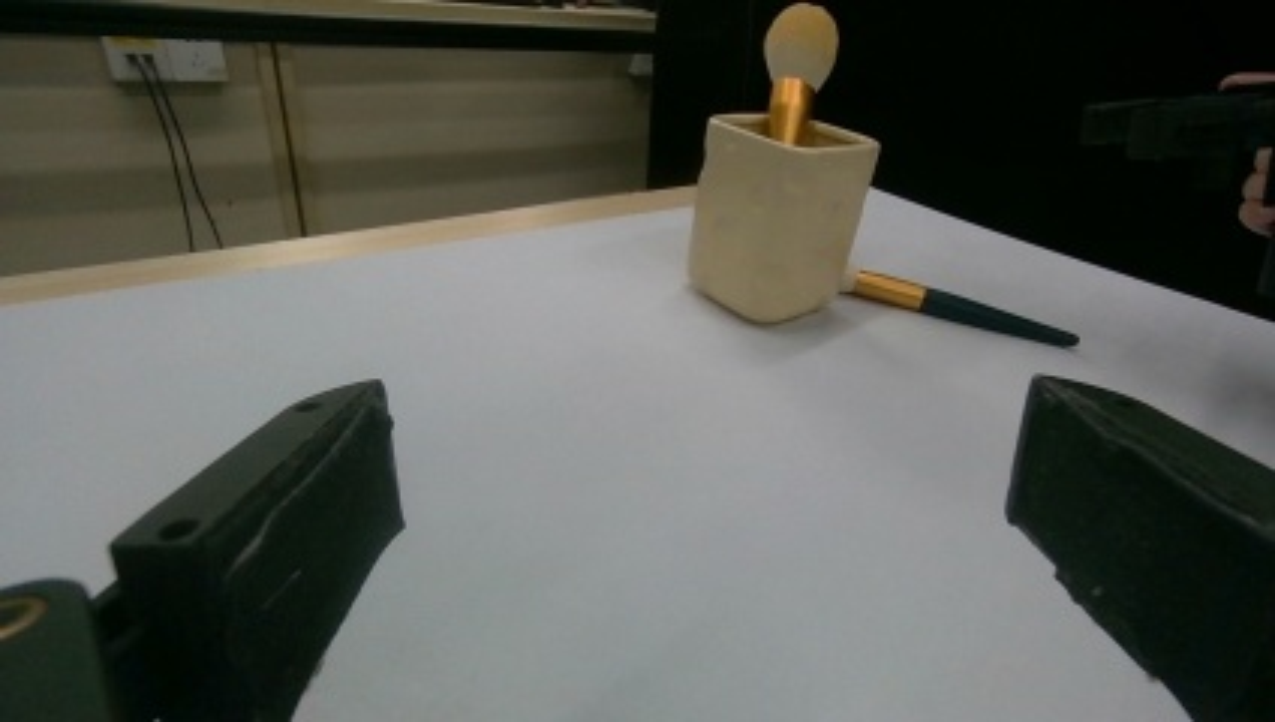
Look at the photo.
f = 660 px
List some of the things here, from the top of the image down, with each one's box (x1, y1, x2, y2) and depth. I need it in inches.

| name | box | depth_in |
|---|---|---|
| makeup brush | [764, 3, 839, 144] | 14.7 |
| white power outlet | [102, 36, 229, 84] | 45.4 |
| beige ceramic cup | [689, 114, 878, 325] | 14.3 |
| makeup brush | [842, 268, 1080, 346] | 17.7 |

